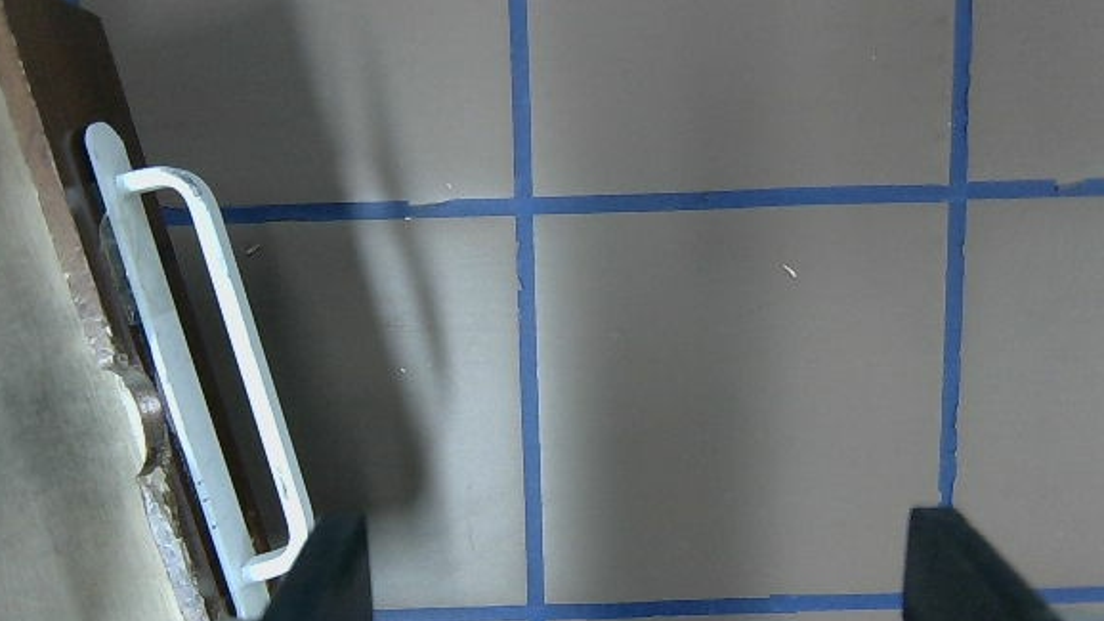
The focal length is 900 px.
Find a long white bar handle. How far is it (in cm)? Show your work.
Position in the image: (121, 182)
Endpoints: (157, 375), (261, 343)
Size in pixels = √((261 - 157)² + (375 - 343)²) = 109 px
True size ≈ 4.0 cm
Depth = focal length · true size / size in pixels = 900 · 4.0 / 109 = 33.0 cm
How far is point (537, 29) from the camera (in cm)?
47.2
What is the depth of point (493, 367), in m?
0.499
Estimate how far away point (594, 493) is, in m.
0.510
